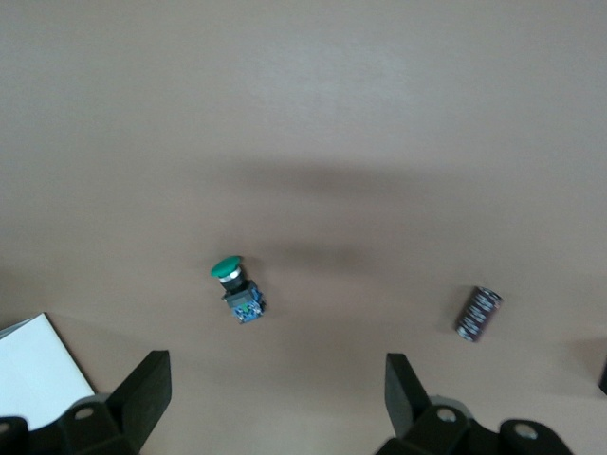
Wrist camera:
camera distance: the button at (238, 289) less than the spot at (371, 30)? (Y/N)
N
